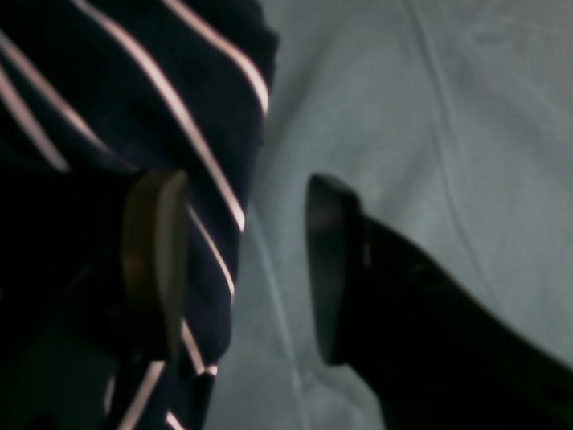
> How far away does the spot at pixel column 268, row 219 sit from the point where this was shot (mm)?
about 218 mm
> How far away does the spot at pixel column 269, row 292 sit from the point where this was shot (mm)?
about 210 mm
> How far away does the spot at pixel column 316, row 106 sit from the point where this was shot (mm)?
about 243 mm
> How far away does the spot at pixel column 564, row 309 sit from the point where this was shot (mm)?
about 280 mm
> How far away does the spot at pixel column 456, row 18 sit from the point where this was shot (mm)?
about 300 mm
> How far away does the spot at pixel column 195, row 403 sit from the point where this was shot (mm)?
about 171 mm
